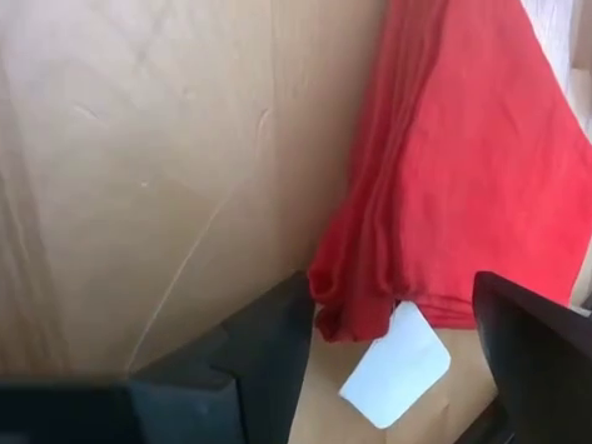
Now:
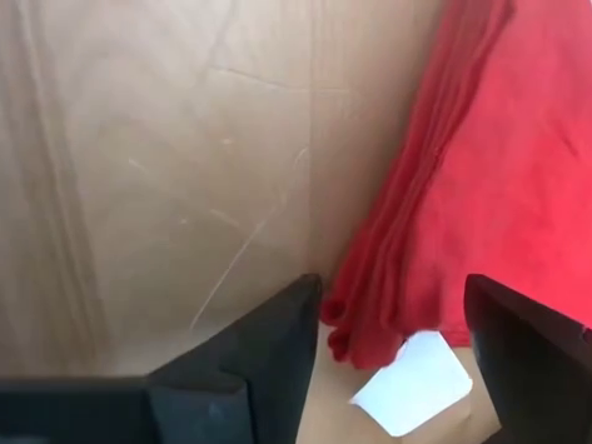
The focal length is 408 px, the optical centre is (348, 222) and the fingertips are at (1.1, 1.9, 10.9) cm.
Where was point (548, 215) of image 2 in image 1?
[499, 191]
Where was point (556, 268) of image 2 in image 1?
[510, 242]
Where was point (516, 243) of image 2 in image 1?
[476, 216]
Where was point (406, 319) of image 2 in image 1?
[401, 280]
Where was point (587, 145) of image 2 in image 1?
[524, 124]
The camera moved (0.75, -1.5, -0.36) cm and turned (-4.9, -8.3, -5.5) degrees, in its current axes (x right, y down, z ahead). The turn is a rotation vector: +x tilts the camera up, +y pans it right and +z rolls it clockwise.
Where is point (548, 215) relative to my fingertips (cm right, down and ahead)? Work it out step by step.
In image 1: (499, 191)
Lens distortion: small
With the camera's turn undone = (499, 191) rotated by (4.9, 8.3, 5.5) degrees = (577, 171)
Shift in y = 171 - 215 = -44 px
Pixels from centre = 171 - 222 = -51 px
Depth = (focal length · move down - pixels from centre · move ahead) / shift = (408 · (-1.5) - (-51) · (-0.36)) / (-44) = (-612 - 18.36) / (-44) = -630.36 / (-44) = 14.3 cm
Right of the camera = (x - centre x) · depth / focal length = (548 - 348) · 14.3 / 408 = 7.0 cm
Down from the camera = (y - centre y) · depth / focal length = (215 - 222) · 14.3 / 408 = -0.2 cm
From the fingertips = (right, down, depth) - fingertips = (7.0, -0.2, 14.3) - (1.1, 1.9, 10.9) = (5.9, -2.1, 3.4) cm
Between the fingers? no
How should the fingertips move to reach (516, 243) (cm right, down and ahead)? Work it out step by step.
In image 1: (476, 216)
Lens distortion: small
With the camera's turn undone = (476, 216) rotated by (4.9, 8.3, 5.5) degrees = (547, 196)
Shift in y = 196 - 243 = -47 px
Pixels from centre = 196 - 222 = -26 px
Depth = (focal length · move down - pixels from centre · move ahead) / shift = (408 · (-1.5) - (-26) · (-0.36)) / (-47) = (-612 - 9.36) / (-47) = -621.36 / (-47) = 13.2 cm
Right of the camera = (x - centre x) · depth / focal length = (516 - 348) · 13.2 / 408 = 5.4 cm
Down from the camera = (y - centre y) · depth / focal length = (243 - 222) · 13.2 / 408 = 0.7 cm
From the fingertips = (right, down, depth) - fingertips = (5.4, 0.7, 13.2) - (1.1, 1.9, 10.9) = (4.3, -1.2, 2.3) cm
Between the fingers? no
